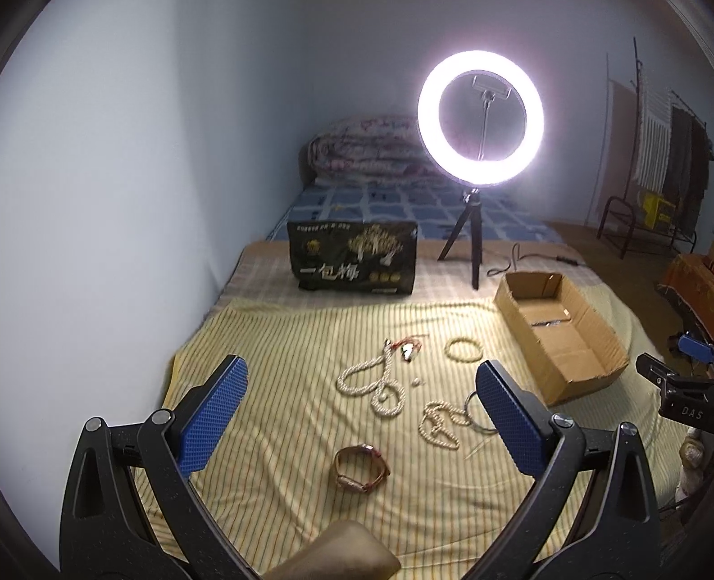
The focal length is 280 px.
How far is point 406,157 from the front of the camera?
3.788ft

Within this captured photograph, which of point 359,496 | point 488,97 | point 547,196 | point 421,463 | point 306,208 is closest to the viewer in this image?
point 359,496

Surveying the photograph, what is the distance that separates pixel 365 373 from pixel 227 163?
0.54 m

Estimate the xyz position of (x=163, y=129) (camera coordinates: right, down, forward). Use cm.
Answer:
(-31.6, -25.8, 31.3)

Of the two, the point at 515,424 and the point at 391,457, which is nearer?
the point at 515,424

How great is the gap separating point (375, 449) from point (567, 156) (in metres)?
2.27

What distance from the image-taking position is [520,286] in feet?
1.60

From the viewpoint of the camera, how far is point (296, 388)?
1.206ft

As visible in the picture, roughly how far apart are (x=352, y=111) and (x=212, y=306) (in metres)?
1.40

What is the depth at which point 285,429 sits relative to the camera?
0.32 meters

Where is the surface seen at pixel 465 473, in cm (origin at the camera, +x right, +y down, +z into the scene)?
(12.7, 21.9, 25.7)

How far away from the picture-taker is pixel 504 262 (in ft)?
2.07

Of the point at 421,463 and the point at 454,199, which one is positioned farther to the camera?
the point at 454,199

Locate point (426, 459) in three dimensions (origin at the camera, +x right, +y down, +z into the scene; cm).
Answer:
(8.2, 20.4, 28.1)

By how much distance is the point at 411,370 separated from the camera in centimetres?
39.5

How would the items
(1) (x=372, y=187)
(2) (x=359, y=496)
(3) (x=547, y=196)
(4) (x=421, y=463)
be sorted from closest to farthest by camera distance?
1. (2) (x=359, y=496)
2. (4) (x=421, y=463)
3. (1) (x=372, y=187)
4. (3) (x=547, y=196)

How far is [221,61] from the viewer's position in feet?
1.34

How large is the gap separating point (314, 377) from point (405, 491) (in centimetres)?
20.3

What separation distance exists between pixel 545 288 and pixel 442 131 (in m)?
0.38

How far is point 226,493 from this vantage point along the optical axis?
236mm

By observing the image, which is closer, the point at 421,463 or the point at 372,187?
the point at 421,463

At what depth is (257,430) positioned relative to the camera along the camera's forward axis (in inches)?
12.37

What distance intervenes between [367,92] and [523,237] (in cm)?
120.3
